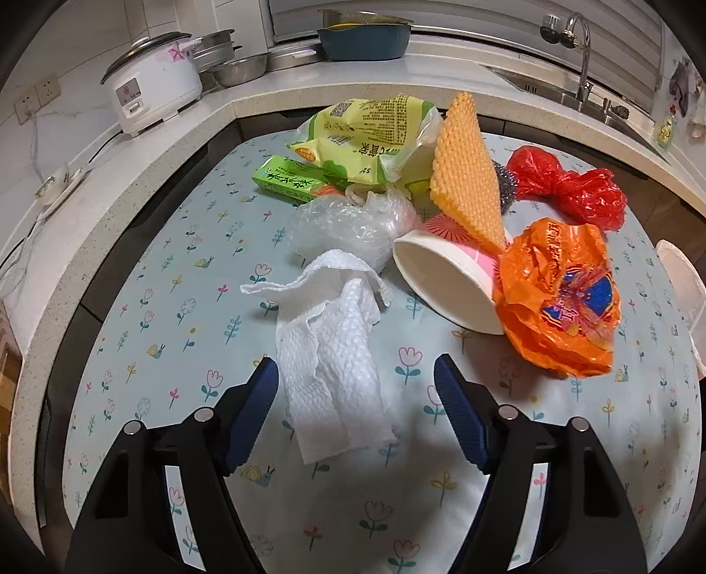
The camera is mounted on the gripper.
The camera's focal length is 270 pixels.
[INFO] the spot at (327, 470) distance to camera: 12.9 cm
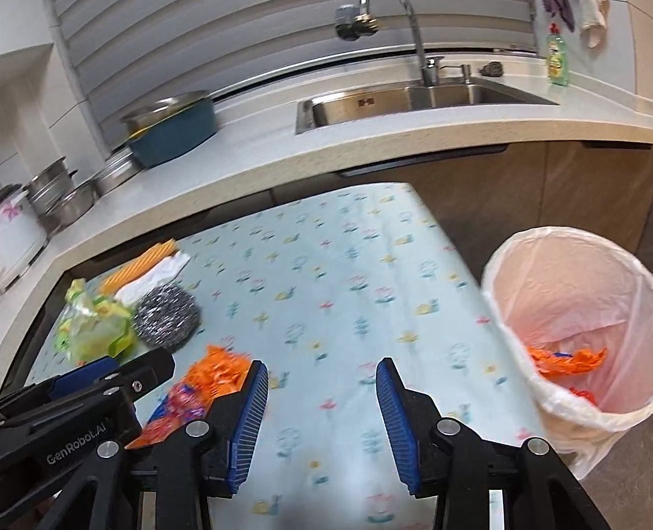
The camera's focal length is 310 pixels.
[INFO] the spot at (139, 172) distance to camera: 78.3 cm
